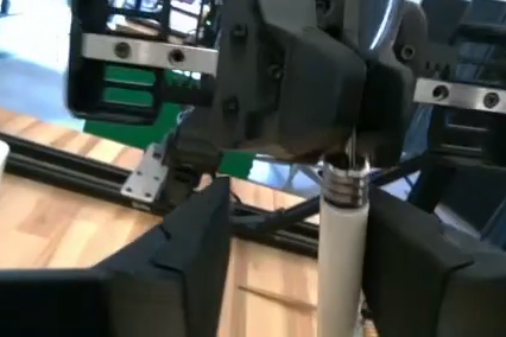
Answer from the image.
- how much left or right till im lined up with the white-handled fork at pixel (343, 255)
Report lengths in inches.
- Right 0.4in
